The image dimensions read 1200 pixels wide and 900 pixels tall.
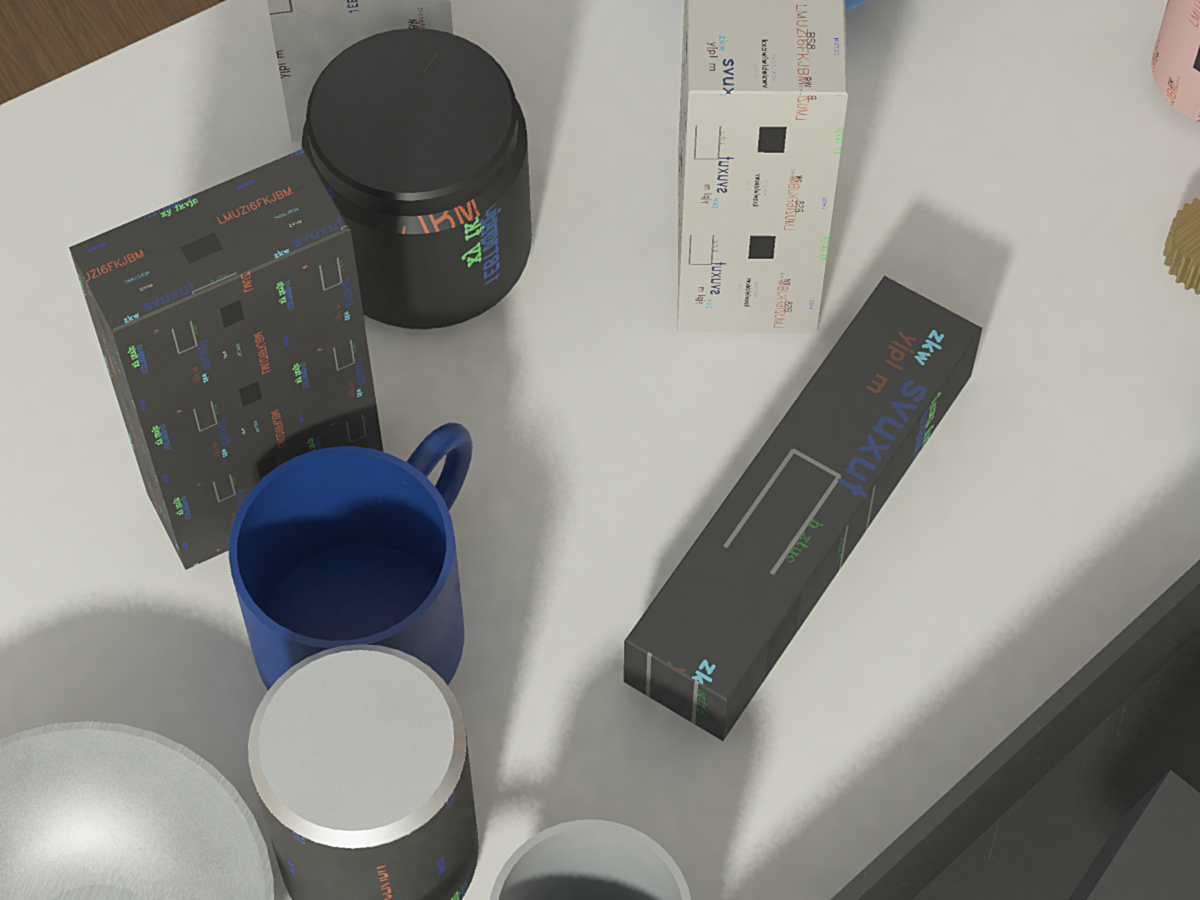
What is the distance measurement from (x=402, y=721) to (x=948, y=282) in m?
0.342

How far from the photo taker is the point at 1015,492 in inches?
42.65

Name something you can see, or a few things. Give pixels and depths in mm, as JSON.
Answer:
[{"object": "can", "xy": [365, 778], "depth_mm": 907}, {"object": "box", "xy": [758, 161], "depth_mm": 1011}]

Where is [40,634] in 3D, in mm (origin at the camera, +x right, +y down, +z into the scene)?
(-218, 72, 1054)

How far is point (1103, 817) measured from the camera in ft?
3.326

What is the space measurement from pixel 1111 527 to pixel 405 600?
11.07 inches

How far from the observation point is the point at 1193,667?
1.043 metres

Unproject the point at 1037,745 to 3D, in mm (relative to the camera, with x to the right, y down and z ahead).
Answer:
(157, 106, 969)

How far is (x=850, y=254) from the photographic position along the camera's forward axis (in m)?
1.138

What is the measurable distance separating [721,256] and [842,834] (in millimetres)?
231

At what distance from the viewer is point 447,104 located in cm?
105.6

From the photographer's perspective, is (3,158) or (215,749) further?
(3,158)

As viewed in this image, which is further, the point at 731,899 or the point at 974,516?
the point at 974,516

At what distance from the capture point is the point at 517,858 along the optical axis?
36.50 inches

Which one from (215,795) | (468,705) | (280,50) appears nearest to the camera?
(215,795)

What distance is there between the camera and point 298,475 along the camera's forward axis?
1.008 meters

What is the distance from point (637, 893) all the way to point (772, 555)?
0.139 m

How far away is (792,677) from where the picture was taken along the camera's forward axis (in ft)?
3.428
